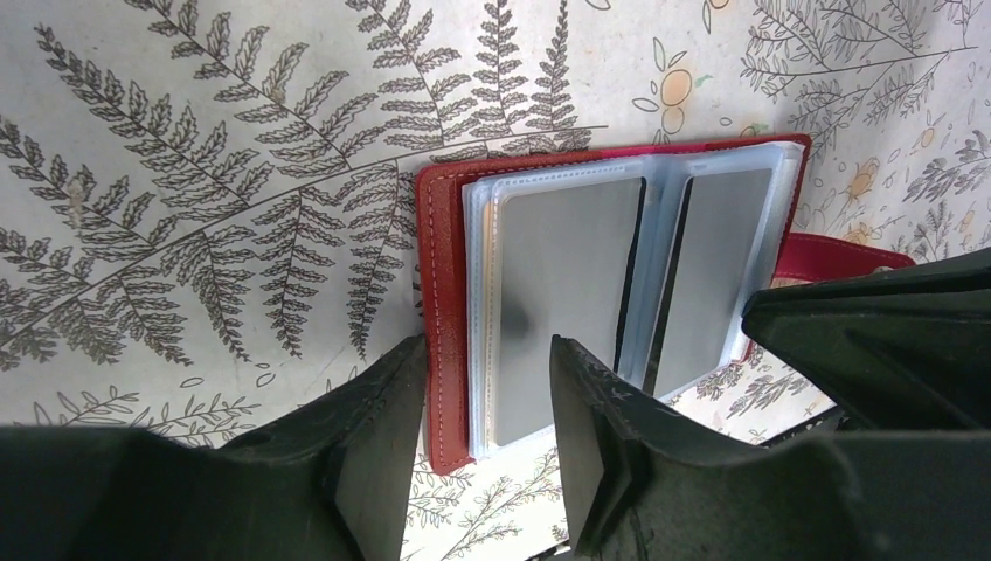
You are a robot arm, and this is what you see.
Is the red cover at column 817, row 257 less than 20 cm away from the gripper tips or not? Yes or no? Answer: Yes.
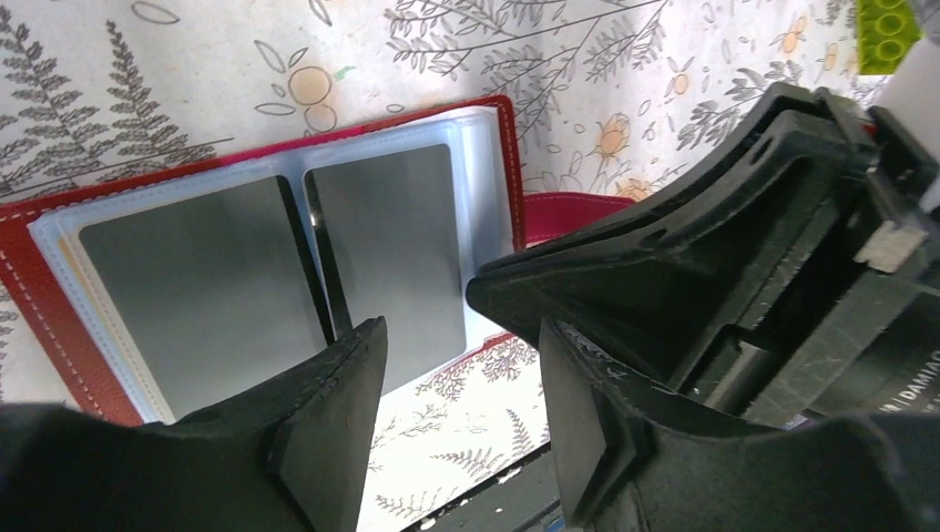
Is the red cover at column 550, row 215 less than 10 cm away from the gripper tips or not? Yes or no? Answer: Yes.
